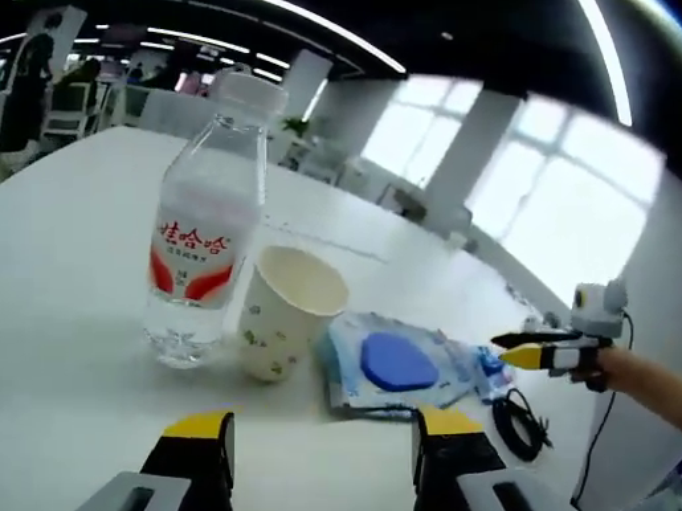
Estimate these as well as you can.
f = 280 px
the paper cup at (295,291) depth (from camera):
8.4 inches
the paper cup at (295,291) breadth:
1.9 inches
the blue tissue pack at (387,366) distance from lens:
10.2 inches
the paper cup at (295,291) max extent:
3.9 inches
